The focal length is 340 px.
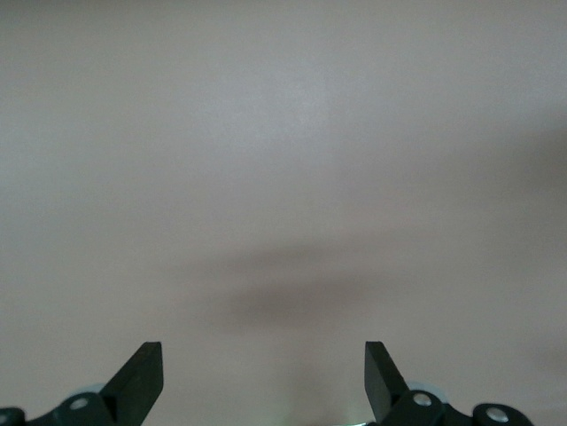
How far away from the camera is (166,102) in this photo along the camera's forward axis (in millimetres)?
585

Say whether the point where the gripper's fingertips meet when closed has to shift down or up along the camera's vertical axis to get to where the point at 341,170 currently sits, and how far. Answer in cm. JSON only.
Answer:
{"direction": "up", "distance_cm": 14.3}

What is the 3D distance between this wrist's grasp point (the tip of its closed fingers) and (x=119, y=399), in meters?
0.067

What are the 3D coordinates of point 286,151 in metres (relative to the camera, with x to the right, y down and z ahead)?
(0.001, -0.114, 0.598)

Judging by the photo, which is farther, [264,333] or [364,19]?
[264,333]

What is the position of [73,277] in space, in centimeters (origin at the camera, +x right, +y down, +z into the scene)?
(-39.6, 11.3, 63.6)

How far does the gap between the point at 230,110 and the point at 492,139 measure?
0.454 meters

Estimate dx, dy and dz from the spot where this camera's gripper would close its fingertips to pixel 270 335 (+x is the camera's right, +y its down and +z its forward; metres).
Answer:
(-0.020, 0.167, 0.498)

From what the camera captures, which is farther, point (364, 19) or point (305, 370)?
point (305, 370)

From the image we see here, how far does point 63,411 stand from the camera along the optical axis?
0.330 ft

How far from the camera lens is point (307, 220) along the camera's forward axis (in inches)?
24.44

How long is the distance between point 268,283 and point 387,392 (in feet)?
1.763

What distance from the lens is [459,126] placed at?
58.6 centimetres

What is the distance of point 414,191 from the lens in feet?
2.001

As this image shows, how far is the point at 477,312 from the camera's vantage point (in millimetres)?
647

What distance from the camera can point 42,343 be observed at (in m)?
0.650

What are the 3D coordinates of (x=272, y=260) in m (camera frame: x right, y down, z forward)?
(-0.026, 0.080, 0.635)

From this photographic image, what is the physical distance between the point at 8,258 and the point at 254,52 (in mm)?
574

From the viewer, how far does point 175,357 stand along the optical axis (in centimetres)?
66.7

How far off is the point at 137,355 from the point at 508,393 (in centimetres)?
79.4

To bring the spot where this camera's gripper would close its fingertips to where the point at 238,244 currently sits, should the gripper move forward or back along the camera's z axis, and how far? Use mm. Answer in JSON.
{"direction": "forward", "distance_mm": 466}

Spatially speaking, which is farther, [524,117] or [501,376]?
[501,376]

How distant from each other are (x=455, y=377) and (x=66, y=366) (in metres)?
0.761

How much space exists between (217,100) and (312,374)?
542 millimetres

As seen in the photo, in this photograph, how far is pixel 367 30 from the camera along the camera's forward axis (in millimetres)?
558
